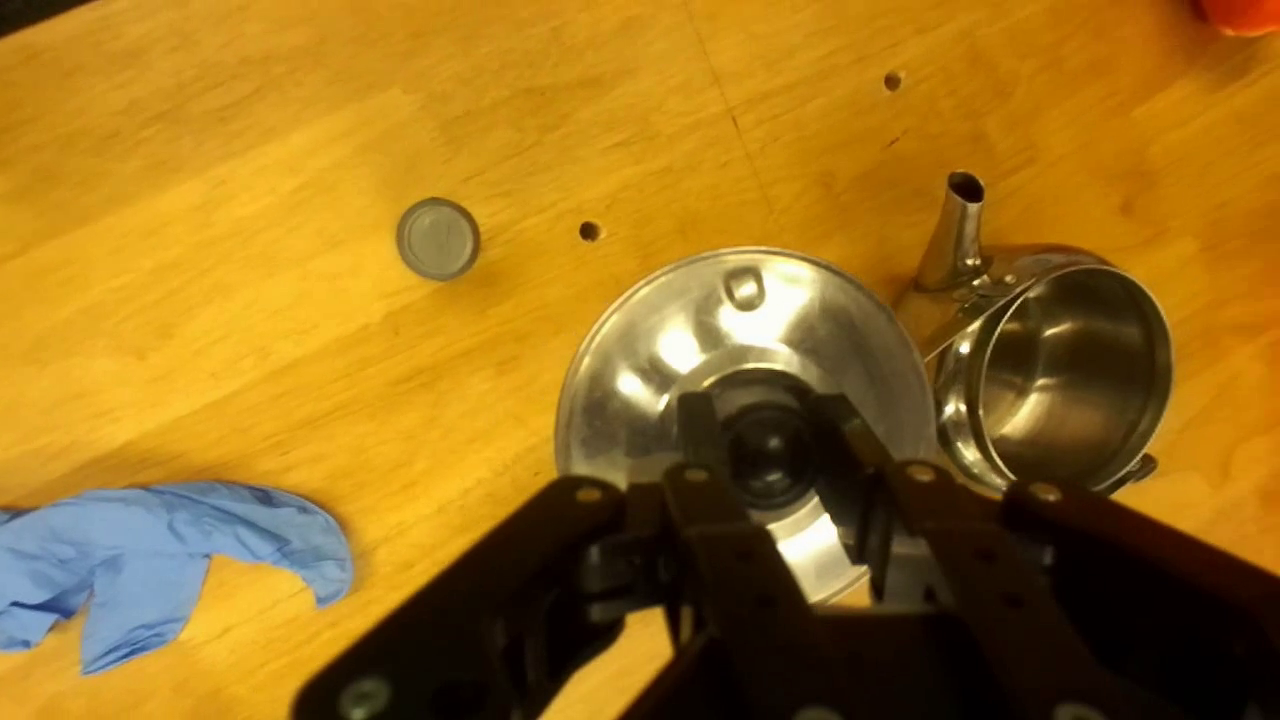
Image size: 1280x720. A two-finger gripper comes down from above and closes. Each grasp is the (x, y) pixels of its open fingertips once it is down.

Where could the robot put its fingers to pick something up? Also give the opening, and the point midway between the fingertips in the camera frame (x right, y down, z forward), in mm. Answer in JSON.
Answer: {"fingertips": [[391, 288], [488, 195]], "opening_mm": 51, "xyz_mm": [-77, -46, 278]}

